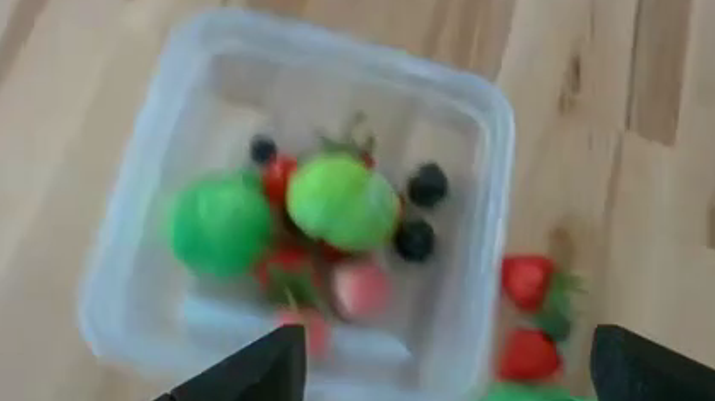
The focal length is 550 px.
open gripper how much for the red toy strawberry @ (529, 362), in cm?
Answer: The red toy strawberry @ (529, 362): about 3 cm.
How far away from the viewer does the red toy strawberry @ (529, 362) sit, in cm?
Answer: It's roughly 30 cm from the lens.
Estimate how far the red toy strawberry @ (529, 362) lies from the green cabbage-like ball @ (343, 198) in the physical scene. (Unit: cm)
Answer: approx 13 cm
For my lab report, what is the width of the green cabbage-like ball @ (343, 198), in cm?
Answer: Around 6 cm across.
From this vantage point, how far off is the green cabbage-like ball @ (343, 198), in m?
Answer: Looks like 0.28 m.
